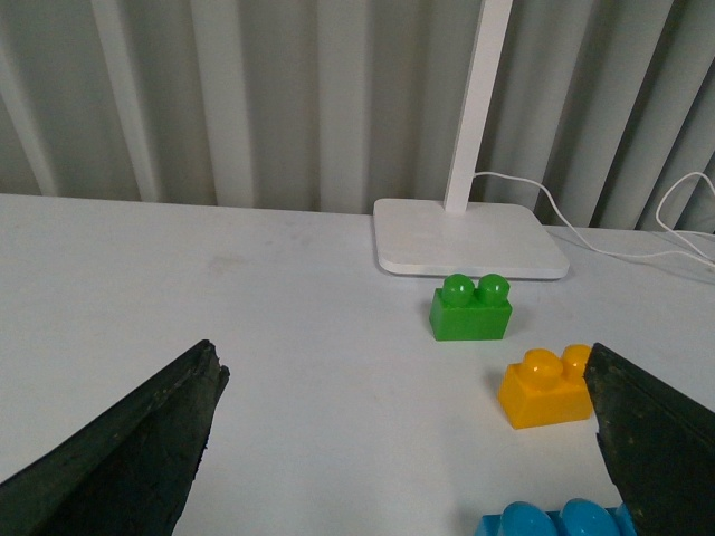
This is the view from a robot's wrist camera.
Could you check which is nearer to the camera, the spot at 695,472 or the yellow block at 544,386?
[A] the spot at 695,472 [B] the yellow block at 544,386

A

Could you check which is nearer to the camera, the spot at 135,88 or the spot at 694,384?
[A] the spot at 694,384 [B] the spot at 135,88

A

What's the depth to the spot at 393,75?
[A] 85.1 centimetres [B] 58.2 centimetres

B

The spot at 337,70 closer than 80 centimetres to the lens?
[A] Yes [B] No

A

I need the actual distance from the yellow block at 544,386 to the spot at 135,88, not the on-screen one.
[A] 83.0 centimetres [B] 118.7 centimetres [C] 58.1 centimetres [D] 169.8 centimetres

C

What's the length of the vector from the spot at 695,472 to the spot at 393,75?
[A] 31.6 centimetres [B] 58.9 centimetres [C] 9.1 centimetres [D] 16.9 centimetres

B

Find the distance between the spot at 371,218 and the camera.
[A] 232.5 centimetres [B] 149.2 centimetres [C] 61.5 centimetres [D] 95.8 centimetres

C

